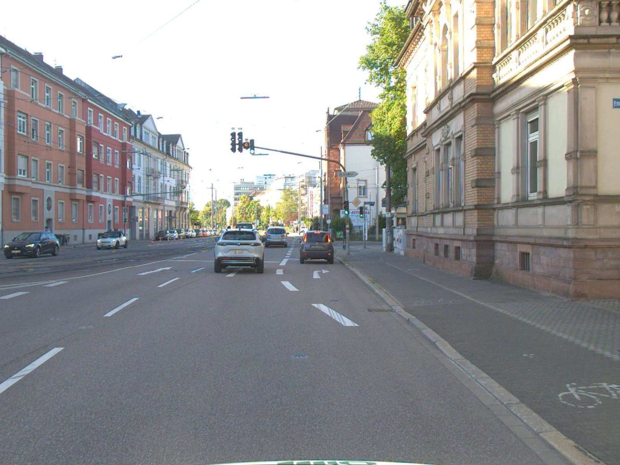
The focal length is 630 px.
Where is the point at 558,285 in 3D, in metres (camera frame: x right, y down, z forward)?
(5.33, 1.08, 13.57)

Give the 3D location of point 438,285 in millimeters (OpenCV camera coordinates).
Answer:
(3285, 1294, 16154)

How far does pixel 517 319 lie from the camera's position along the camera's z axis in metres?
10.0

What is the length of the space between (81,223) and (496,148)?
56.3m

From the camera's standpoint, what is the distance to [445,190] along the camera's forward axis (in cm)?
2273

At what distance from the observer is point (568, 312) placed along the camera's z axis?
10589 mm

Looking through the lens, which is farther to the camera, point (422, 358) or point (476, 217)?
point (476, 217)

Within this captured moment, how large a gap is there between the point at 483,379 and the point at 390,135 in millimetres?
30261

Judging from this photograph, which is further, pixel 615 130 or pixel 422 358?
pixel 615 130

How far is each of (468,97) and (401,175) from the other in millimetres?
18302

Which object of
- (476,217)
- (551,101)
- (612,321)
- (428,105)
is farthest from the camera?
(428,105)

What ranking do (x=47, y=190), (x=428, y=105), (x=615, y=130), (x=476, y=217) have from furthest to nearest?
1. (x=47, y=190)
2. (x=428, y=105)
3. (x=476, y=217)
4. (x=615, y=130)

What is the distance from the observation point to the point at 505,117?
1760cm

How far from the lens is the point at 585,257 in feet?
42.2

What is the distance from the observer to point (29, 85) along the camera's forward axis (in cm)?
5347

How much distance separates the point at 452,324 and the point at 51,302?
307 inches

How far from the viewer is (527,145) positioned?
1630 cm

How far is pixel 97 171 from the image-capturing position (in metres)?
69.0

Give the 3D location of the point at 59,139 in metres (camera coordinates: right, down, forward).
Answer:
(-24.27, -8.55, 59.91)

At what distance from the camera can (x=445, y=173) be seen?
22671mm

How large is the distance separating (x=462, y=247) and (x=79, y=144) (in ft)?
176

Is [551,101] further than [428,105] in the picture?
No

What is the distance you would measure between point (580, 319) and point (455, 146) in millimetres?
12033
